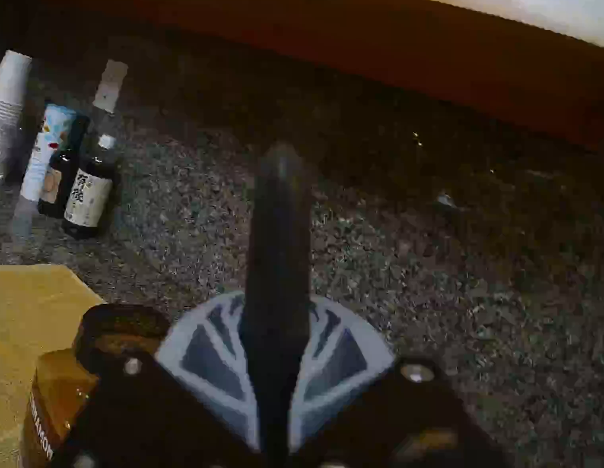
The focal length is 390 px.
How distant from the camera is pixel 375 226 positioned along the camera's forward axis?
1.905 ft

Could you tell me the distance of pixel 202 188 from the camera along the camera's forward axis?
0.687 meters

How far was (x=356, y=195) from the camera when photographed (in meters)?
0.589

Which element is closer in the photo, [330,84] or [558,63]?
[558,63]

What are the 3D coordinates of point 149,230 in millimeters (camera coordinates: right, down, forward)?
(-295, -3, 733)

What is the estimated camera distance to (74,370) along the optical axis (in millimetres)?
222

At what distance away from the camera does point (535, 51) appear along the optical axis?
0.287m

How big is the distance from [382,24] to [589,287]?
423 mm

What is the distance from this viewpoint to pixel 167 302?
0.637m

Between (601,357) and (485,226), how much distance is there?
232mm

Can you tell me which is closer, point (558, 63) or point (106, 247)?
point (558, 63)

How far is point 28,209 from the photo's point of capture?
0.716m

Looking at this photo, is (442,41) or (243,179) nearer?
(442,41)

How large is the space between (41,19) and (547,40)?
1.135m

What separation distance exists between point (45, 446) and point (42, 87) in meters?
0.950

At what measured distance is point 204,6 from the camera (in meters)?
0.506

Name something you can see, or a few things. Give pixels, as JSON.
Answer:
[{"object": "black spoon handle", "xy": [277, 212]}]

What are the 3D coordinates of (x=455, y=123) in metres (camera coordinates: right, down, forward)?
(0.218, -0.153, 0.534)
